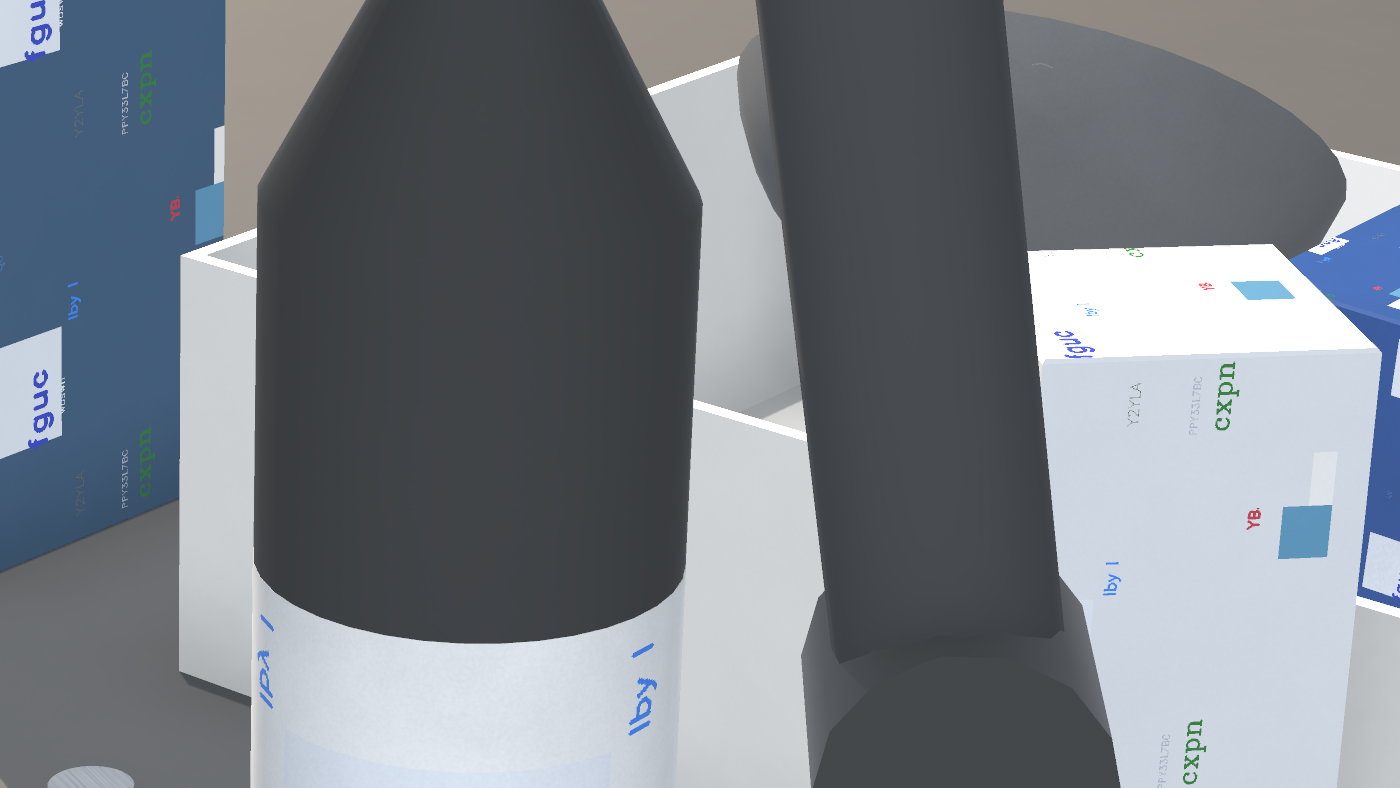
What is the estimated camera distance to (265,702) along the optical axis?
0.91 metres

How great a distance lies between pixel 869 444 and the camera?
2.493 ft

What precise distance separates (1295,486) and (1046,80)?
263 millimetres

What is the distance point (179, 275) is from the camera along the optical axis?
1.33 metres

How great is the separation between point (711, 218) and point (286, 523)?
514mm

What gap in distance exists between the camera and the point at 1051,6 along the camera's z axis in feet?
6.26

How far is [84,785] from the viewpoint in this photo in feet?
3.82

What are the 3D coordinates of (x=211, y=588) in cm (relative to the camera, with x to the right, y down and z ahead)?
(-13.2, 5.2, 122.1)

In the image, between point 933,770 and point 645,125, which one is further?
point 645,125

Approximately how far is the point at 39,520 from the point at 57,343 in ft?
0.17

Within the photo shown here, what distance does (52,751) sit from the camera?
1186mm

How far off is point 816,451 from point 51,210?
0.55m

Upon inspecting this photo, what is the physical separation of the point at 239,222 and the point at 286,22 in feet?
0.83

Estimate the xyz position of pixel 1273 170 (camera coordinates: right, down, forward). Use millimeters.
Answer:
(151, -59, 1195)

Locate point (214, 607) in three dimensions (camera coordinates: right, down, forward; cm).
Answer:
(-13.1, 5.8, 122.3)

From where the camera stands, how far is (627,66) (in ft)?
2.89

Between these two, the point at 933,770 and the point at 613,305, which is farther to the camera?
the point at 613,305

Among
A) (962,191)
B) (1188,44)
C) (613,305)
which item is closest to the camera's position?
(962,191)

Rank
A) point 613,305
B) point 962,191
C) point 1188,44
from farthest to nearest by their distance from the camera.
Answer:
point 1188,44, point 613,305, point 962,191

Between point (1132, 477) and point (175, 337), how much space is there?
0.48 m

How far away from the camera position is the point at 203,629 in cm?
122.7

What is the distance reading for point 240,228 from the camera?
158.9 centimetres

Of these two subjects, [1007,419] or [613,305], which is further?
[613,305]
